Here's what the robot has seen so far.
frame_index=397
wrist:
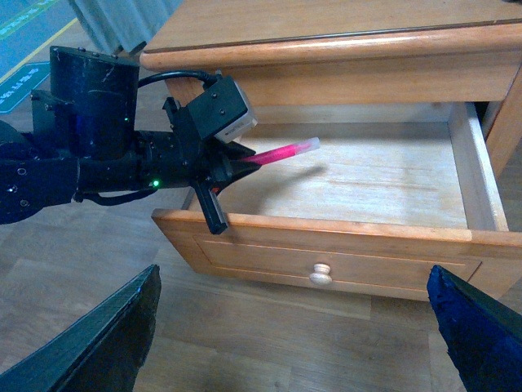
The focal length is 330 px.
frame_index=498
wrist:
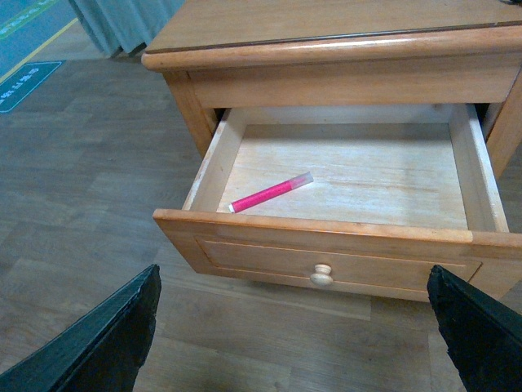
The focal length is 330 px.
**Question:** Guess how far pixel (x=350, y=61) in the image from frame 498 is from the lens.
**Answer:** 36.4 cm

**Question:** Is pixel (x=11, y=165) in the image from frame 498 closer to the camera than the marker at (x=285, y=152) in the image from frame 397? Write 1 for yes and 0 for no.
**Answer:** 0

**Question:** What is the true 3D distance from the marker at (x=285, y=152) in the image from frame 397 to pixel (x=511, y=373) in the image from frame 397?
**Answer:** 36.1 cm

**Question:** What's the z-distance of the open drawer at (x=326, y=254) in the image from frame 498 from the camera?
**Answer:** 33.8 cm

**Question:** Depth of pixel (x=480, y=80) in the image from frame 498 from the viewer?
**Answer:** 34.9 cm

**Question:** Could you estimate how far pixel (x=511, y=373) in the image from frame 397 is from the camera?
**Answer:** 6.9 cm

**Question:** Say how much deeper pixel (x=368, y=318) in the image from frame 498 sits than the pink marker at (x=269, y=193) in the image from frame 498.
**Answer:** 15.8 cm

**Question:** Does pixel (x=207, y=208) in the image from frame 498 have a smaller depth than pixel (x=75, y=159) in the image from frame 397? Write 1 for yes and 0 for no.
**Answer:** 0

